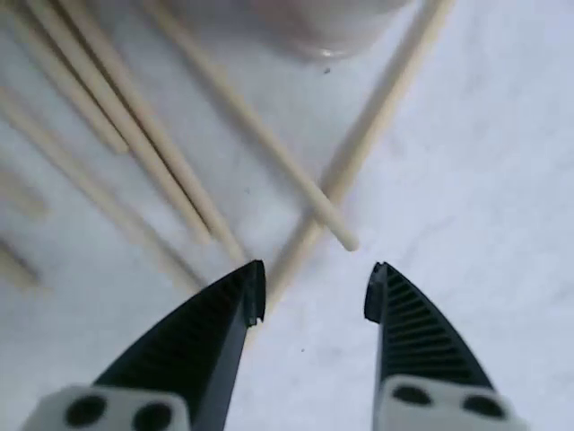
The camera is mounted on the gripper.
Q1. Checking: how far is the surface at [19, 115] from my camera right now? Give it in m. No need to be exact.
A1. 0.12 m

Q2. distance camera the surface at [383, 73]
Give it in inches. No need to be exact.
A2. 5 in

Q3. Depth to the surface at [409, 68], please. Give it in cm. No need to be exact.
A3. 12 cm

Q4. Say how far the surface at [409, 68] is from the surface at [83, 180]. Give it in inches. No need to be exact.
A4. 4 in

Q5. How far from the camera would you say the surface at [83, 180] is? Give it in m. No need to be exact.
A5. 0.13 m

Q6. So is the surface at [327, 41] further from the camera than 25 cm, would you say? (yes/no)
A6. No

